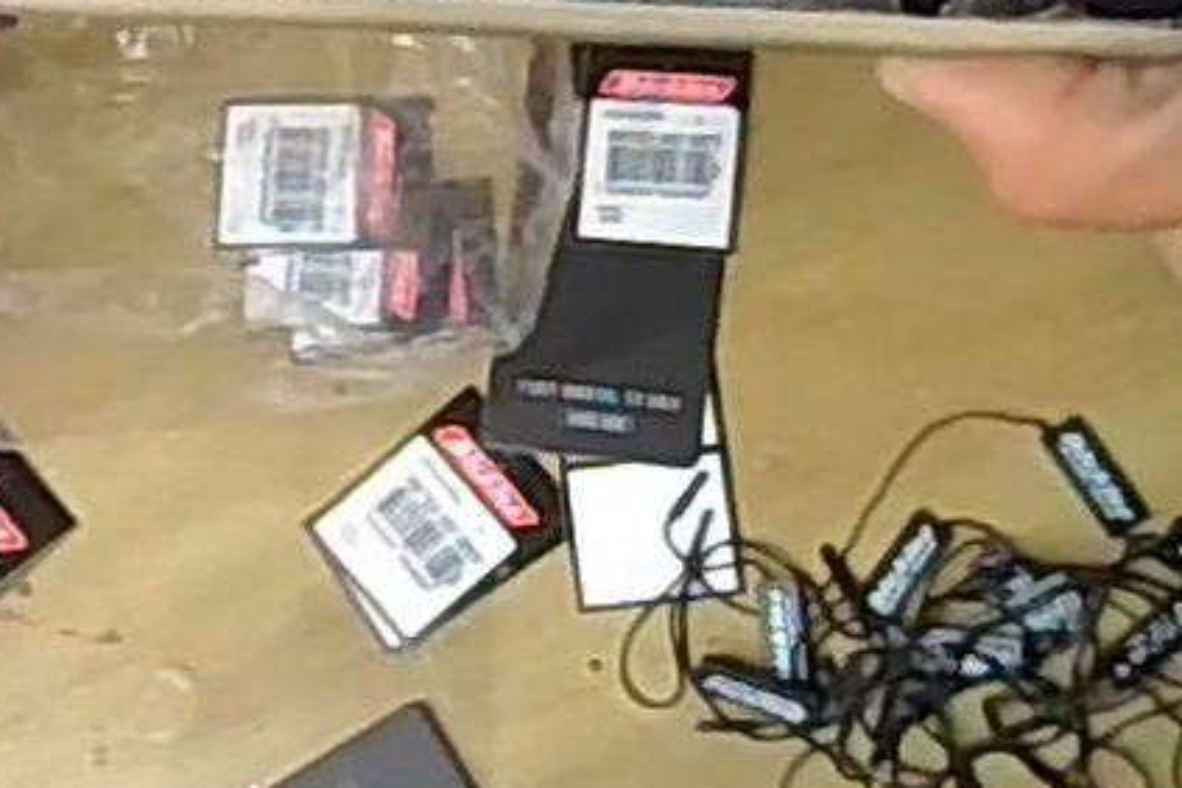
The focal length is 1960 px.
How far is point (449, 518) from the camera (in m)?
0.441
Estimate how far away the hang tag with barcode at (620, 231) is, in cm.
44.9
